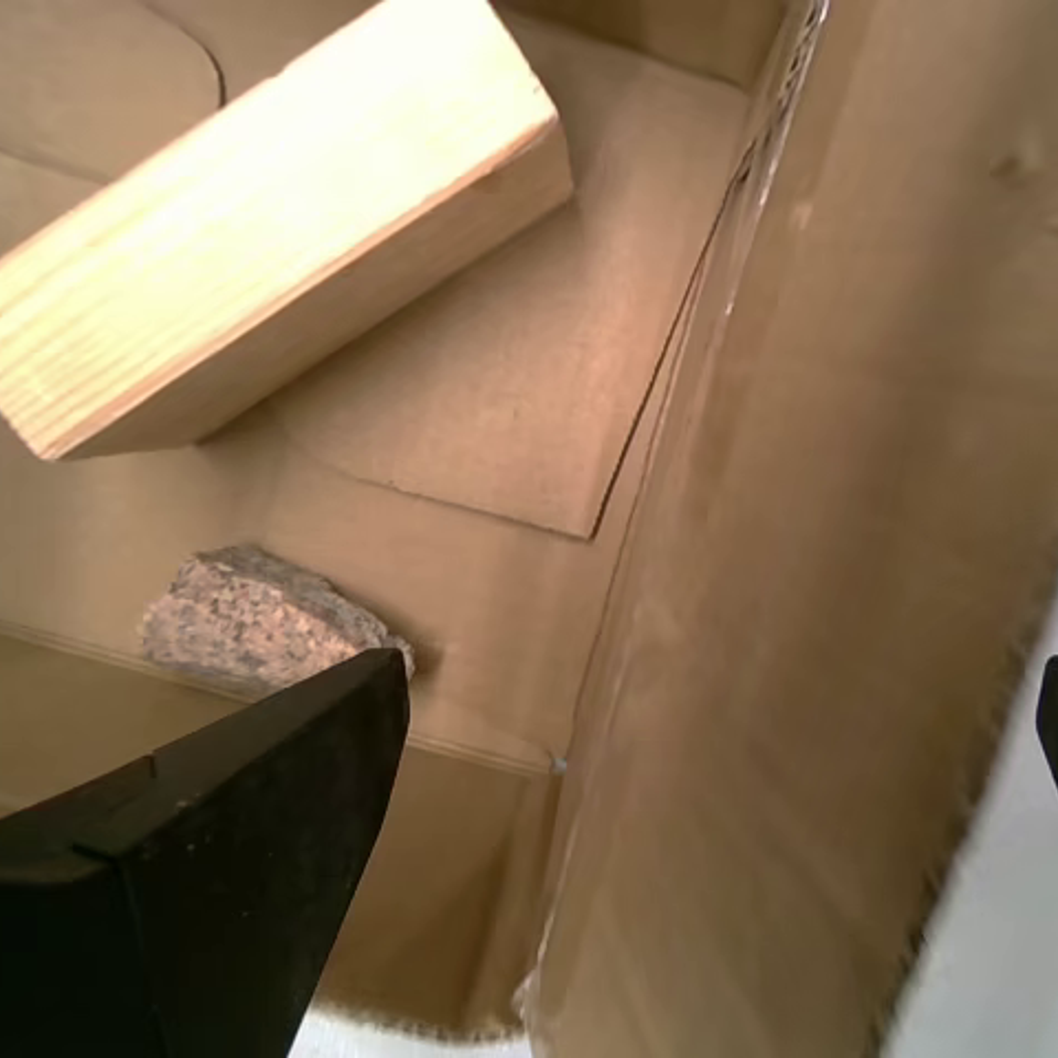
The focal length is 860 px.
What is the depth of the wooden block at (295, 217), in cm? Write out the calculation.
Actual span ≈ 12.4 cm
Edge pixels: (0, 411), (526, 67)
Span in pixels = √((526 − 0)² + (411 − 67)²) = 628 px
Distance from the camera = focal length × actual span ÷ span in pixels = 860 × 12.4 ÷ 628 = 17.0 cm
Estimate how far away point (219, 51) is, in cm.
21.9
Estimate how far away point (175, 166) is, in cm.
16.3
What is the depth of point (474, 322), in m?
0.229
